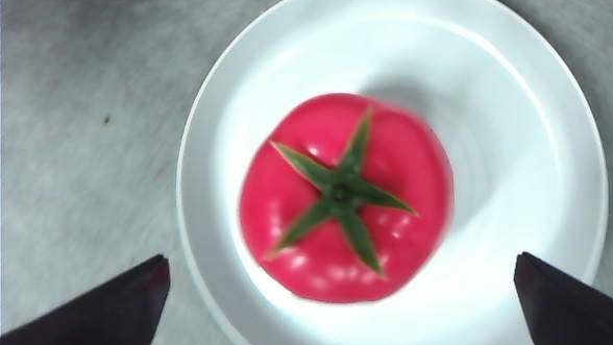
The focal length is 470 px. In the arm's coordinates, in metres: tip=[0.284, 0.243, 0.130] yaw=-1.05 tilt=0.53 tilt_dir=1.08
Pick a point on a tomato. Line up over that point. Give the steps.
Tomato: pixel (346, 206)
Going straight down, the gripper lands at: (368, 256)
Error right in the image ≈ -0.007 m
Error up in the image ≈ 0.016 m
Image right, in the arm's axes = (cos(yaw), sin(yaw)) = (cos(-1.05), sin(-1.05)) = (0.498, -0.867)
Image up, in the arm's axes = (-sin(yaw), cos(yaw)) = (0.867, 0.498)
Move = error right * image right + error up * image up = -0.007 * (0.498, -0.867) + 0.016 * (0.867, 0.498) = (0.010, 0.014) m
Target = tip + move = (0.284, 0.243) + (0.010, 0.014) = (0.294, 0.257) m
Length of the move = sqrt(0.010^2 + 0.014^2) = 0.017 m
Lined up to begin with (within 0.02 m)? 0.017 < 0.02, so yes
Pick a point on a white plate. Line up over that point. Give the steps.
White plate: pixel (424, 43)
Going straight down, the gripper lands at: (368, 256)
Error right in the image ≈ 0.010 m
Error up in the image ≈ 0.088 m
Image right, in the arm's axes = (cos(yaw), sin(yaw)) = (cos(-1.05), sin(-1.05)) = (0.498, -0.867)
Image up, in the arm's axes = (-sin(yaw), cos(yaw)) = (0.867, 0.498)
Move = error right * image right + error up * image up = 0.010 * (0.498, -0.867) + 0.088 * (0.867, 0.498) = (0.081, 0.035) m
Target = tip + move = (0.284, 0.243) + (0.081, 0.035) = (0.365, 0.278) m
Length of the move = sqrt(0.081^2 + 0.035^2) = 0.088 m
Lined up to begin with (within 0.02 m)? 0.088 >= 0.02, so no
